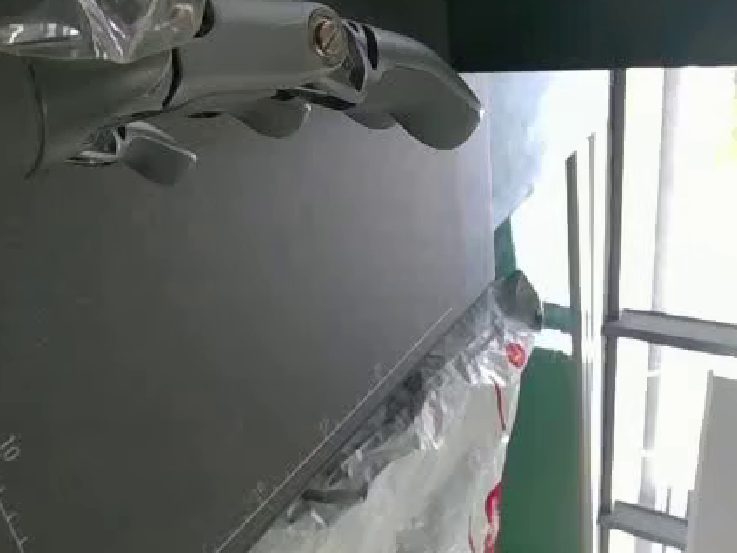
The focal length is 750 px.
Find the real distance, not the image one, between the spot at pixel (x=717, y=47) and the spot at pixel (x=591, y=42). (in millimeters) 45 millimeters
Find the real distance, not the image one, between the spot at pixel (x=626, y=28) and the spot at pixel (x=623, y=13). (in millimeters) 6 millimeters
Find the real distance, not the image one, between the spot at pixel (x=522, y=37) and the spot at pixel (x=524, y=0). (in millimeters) 14 millimeters
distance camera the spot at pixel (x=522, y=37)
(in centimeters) 32.4 centimeters
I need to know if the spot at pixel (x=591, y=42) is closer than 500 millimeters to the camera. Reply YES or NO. YES
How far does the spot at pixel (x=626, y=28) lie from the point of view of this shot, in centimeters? 30.6 centimeters
